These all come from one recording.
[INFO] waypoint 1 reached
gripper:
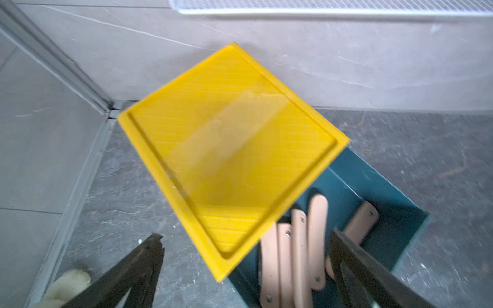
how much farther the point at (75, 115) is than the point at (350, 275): 35.8 cm.
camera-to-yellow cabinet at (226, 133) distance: 19.5 cm.
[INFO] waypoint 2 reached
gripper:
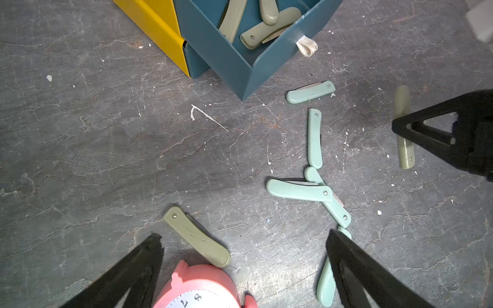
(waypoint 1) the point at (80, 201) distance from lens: 40.1 cm.
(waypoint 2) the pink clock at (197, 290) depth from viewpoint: 18.2 cm.
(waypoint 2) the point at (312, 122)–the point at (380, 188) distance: 15.5 cm.
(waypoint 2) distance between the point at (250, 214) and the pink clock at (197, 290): 10.0 cm.
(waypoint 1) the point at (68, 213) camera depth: 41.7 cm.
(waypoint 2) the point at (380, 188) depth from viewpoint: 29.0 cm.
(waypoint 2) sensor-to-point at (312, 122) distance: 29.0 cm.
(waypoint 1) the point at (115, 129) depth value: 45.3 cm.
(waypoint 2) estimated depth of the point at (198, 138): 26.1 cm.
